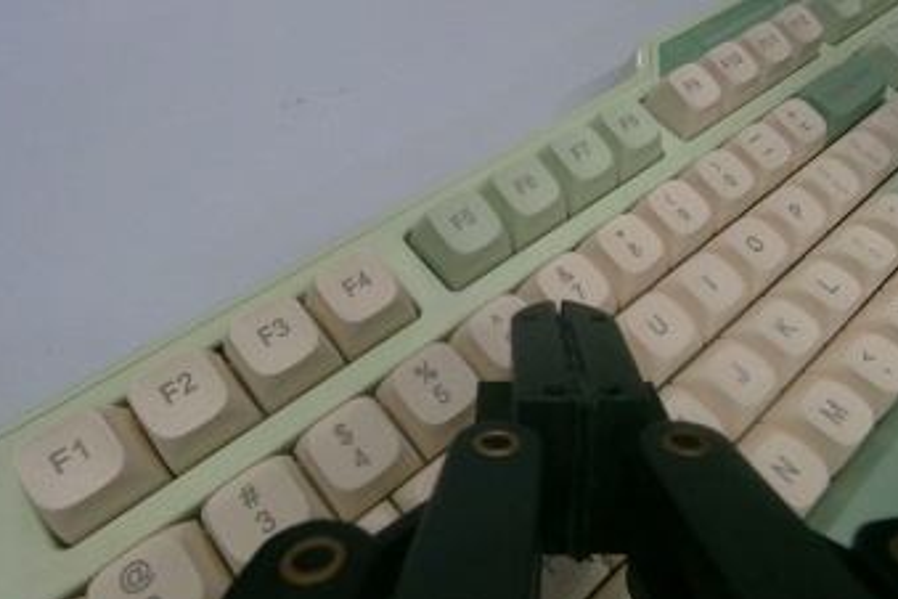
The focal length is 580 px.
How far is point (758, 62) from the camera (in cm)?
17.8
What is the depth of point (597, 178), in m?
0.145
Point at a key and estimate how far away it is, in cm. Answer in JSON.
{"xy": [91, 470], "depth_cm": 9.6}
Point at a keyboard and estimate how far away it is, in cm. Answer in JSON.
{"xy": [785, 205], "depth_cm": 15.1}
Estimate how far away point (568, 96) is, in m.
0.218
